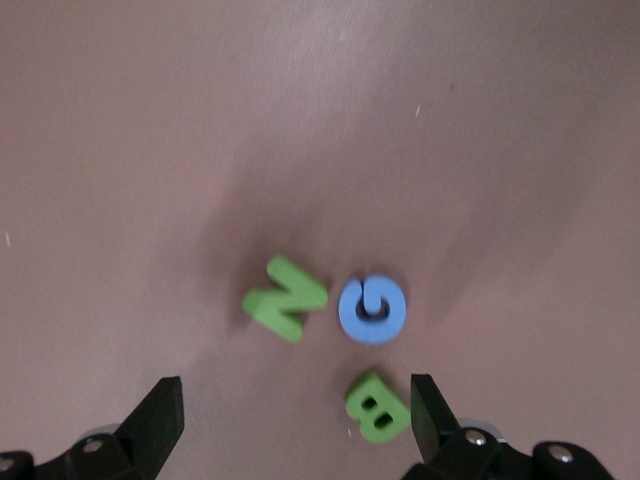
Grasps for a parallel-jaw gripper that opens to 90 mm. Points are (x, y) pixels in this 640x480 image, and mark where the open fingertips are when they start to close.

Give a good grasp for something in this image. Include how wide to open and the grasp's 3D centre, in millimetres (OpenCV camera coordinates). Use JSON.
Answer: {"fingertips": [[339, 434], [411, 375]], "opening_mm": 48, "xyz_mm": [26, 82, 192]}

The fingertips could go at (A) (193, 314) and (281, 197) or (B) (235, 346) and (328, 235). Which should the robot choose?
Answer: B

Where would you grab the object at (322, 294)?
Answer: [[252, 343], [320, 246]]

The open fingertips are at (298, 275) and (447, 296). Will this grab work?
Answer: No

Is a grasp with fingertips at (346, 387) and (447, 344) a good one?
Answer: No

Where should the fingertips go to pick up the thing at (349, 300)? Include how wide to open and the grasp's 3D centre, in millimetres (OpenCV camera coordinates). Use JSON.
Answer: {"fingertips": [[319, 327], [424, 284]], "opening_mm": 54, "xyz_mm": [23, 30, 183]}

